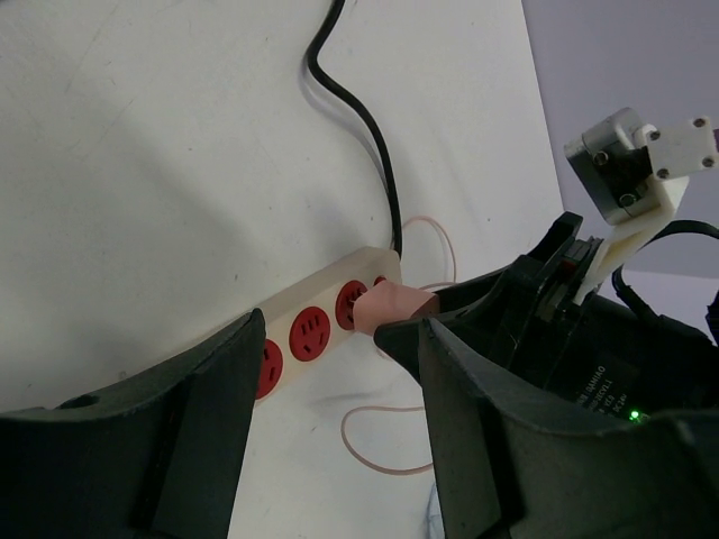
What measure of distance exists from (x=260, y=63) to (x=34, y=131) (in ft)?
0.435

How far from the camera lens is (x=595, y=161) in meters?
0.173

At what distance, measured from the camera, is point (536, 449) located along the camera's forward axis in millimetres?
52

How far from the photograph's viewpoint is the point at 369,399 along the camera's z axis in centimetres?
40.7

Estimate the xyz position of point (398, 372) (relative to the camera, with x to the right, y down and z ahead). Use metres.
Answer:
(0.040, 0.100, 0.440)

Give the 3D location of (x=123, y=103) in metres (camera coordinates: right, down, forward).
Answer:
(-0.113, -0.081, 0.210)

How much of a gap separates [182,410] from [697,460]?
0.078 meters

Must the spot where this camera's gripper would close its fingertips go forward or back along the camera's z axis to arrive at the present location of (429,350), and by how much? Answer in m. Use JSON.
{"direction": "back", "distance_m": 0.020}

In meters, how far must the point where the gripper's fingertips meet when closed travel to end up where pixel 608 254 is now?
0.122

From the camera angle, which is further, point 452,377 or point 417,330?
point 417,330

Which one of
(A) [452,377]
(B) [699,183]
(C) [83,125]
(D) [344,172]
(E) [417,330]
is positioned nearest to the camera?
(A) [452,377]

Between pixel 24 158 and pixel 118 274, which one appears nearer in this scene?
pixel 24 158

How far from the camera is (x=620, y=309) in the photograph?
20.7 cm

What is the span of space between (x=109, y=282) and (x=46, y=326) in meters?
0.033

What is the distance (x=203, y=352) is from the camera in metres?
0.105

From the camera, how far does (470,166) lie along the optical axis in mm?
510

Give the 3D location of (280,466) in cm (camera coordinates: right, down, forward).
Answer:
(-5.8, 14.5, 32.6)

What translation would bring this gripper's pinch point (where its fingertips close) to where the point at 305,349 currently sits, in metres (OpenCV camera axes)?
(-0.029, 0.033, 0.138)

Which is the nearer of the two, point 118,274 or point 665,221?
point 665,221

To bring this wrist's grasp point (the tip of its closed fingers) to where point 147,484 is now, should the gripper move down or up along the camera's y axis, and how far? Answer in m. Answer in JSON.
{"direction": "down", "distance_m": 0.016}

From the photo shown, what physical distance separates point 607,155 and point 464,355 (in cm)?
11.6

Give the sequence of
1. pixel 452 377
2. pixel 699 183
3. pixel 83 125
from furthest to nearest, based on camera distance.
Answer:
pixel 699 183, pixel 83 125, pixel 452 377

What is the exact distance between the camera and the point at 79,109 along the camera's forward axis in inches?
7.70

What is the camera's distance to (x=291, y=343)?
0.278m

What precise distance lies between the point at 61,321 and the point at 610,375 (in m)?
0.250

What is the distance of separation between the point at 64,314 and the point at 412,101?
0.325m

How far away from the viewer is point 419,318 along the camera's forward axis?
25.9cm
